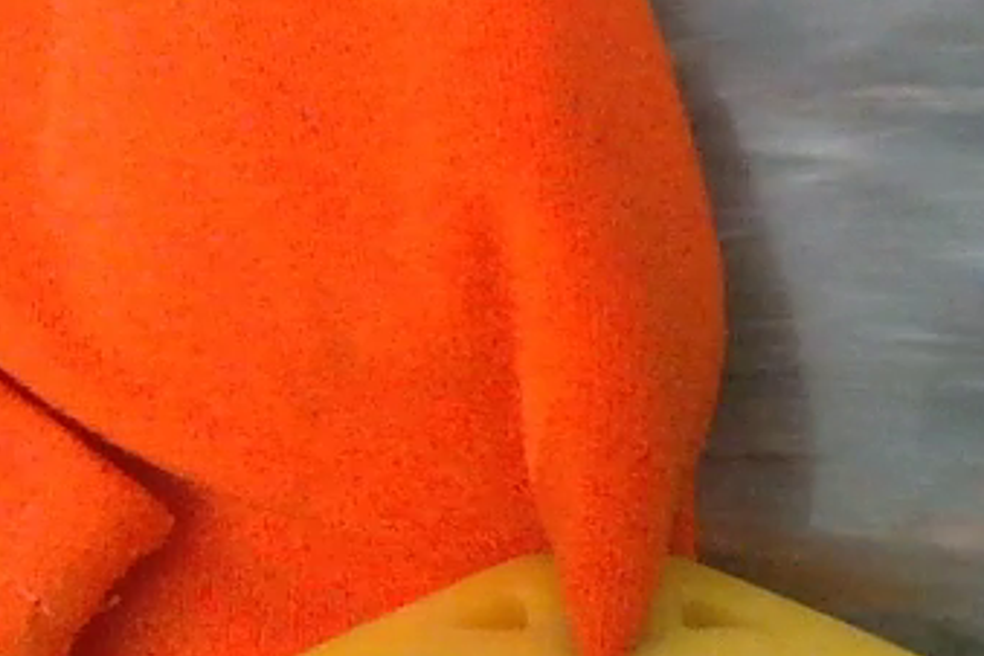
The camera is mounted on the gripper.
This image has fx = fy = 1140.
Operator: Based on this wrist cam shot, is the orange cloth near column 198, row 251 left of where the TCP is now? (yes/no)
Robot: yes
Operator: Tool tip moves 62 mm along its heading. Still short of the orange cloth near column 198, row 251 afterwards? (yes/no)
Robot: no
